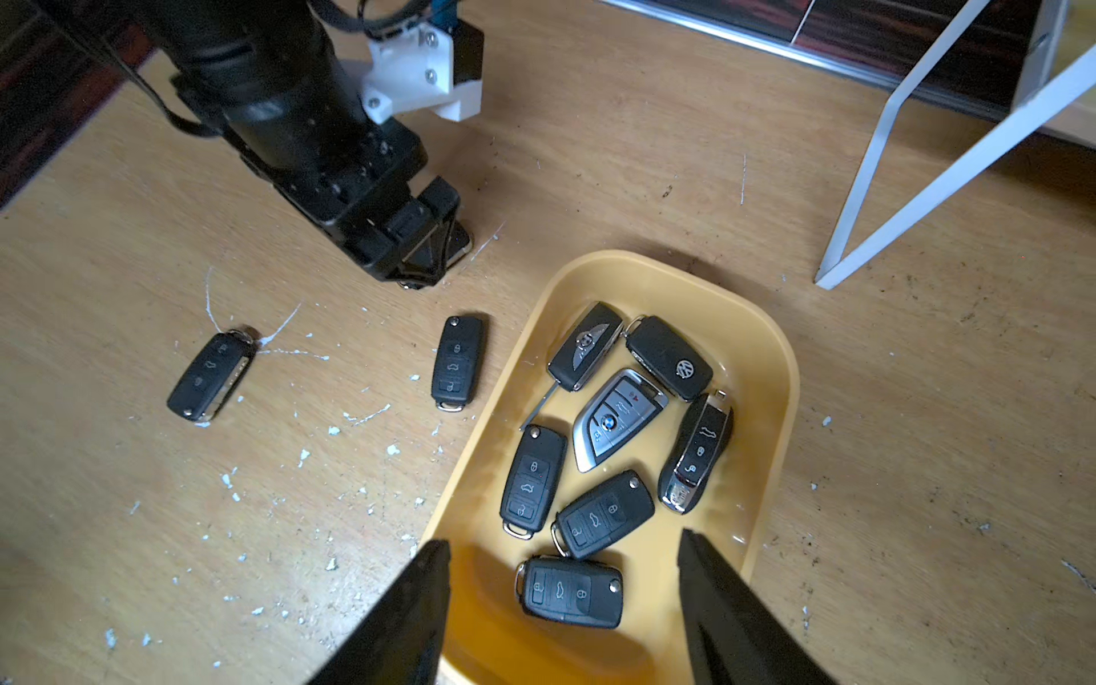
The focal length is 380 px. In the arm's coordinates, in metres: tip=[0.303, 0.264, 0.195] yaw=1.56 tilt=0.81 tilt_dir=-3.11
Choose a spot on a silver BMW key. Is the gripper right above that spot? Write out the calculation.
Silver BMW key: at (629, 401)
Where the gripper would land: (567, 514)
Gap right in the image ≈ 0.045 m
Gap up in the image ≈ 0.070 m
Image right, in the arm's axes = (cos(yaw), sin(yaw)) = (cos(1.56), sin(1.56)) = (0.011, 1.000)
Image up, in the arm's axes = (-sin(yaw), cos(yaw)) = (-1.000, 0.011)
Move = gap right * image right + gap up * image up = 0.045 * (0.011, 1.000) + 0.070 * (-1.000, 0.011) = (-0.070, 0.046) m
Goal = tip + move = (0.303, 0.264) + (-0.070, 0.046) = (0.233, 0.310) m
Length of the move = sqrt((-0.070)^2 + 0.046^2) = 0.084 m
Lined up (within 0.02 m)? 0.084 >= 0.02, so no
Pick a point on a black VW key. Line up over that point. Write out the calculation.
Black VW key: at (542, 448)
Where the gripper would land: (567, 514)
Gap right in the image ≈ -0.017 m
Gap up in the image ≈ 0.039 m
Image right, in the arm's axes = (cos(yaw), sin(yaw)) = (cos(1.56), sin(1.56)) = (0.011, 1.000)
Image up, in the arm's axes = (-sin(yaw), cos(yaw)) = (-1.000, 0.011)
Move = gap right * image right + gap up * image up = -0.017 * (0.011, 1.000) + 0.039 * (-1.000, 0.011) = (-0.039, -0.017) m
Goal = tip + move = (0.303, 0.264) + (-0.039, -0.017) = (0.264, 0.247) m
Length of the move = sqrt((-0.039)^2 + (-0.017)^2) = 0.043 m
Lined up to begin with (within 0.02 m)? 0.043 >= 0.02, so no
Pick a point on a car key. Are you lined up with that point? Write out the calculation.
Car key: at (614, 507)
Where the gripper would land: (567, 514)
Gap right in the image ≈ 0.032 m
Gap up in the image ≈ 0.004 m
Image right, in the arm's axes = (cos(yaw), sin(yaw)) = (cos(1.56), sin(1.56)) = (0.011, 1.000)
Image up, in the arm's axes = (-sin(yaw), cos(yaw)) = (-1.000, 0.011)
Move = gap right * image right + gap up * image up = 0.032 * (0.011, 1.000) + 0.004 * (-1.000, 0.011) = (-0.004, 0.032) m
Goal = tip + move = (0.303, 0.264) + (-0.004, 0.032) = (0.299, 0.296) m
Length of the move = sqrt((-0.004)^2 + 0.032^2) = 0.032 m
Lined up (within 0.02 m)? 0.032 >= 0.02, so no
